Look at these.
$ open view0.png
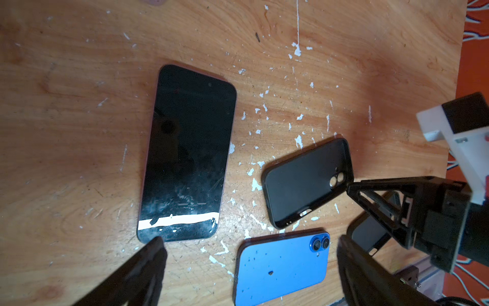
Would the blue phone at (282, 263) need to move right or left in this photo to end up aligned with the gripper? left
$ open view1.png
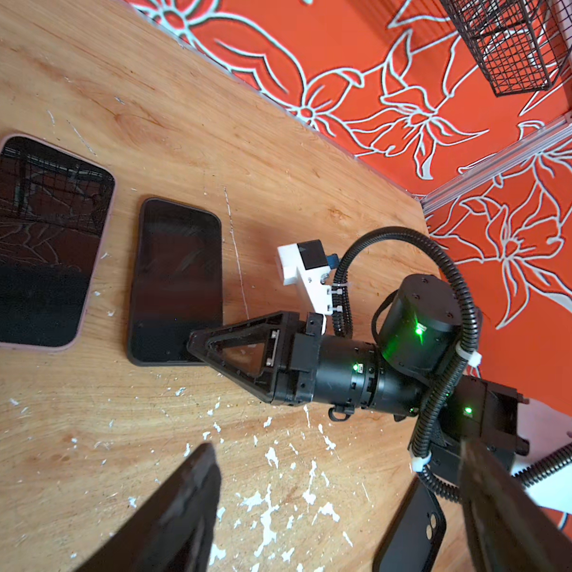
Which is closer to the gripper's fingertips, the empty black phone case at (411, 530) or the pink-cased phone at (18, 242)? pink-cased phone
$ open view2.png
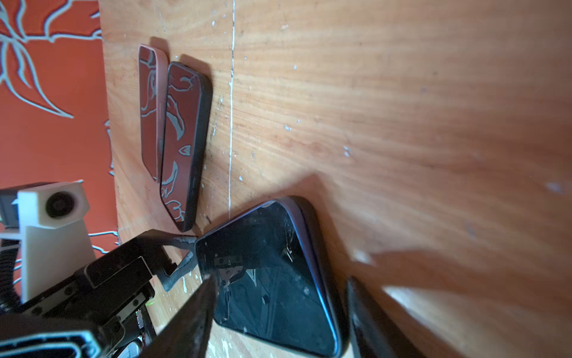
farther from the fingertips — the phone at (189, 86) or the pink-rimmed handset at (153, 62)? pink-rimmed handset
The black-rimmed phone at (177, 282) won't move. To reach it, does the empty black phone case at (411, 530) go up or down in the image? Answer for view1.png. up
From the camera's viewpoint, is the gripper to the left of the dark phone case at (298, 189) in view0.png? yes
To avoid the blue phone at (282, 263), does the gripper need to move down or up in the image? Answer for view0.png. up
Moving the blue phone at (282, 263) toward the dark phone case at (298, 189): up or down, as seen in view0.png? up
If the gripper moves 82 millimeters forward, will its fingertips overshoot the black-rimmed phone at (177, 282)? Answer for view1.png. no
